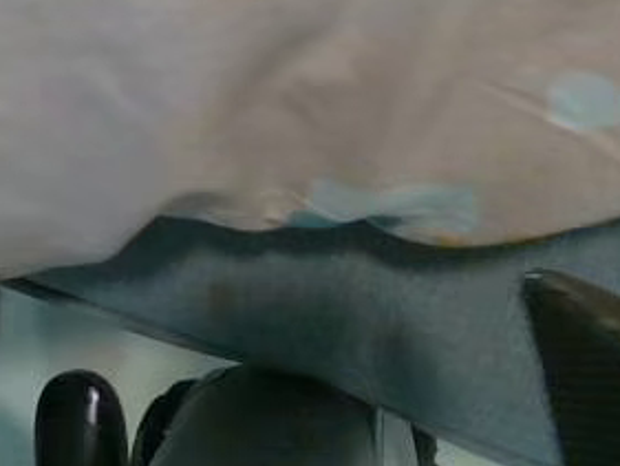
- the depth at pixel (332, 210)? A rough figure will do.
- 7 inches.
- Which sits closer to the camera, pixel (334, 146) or pixel (429, 389), in this frame?
- Pixel (334, 146).
- Estimate the camera's range to pixel (526, 9). A rough figure will do.
- 5 inches.
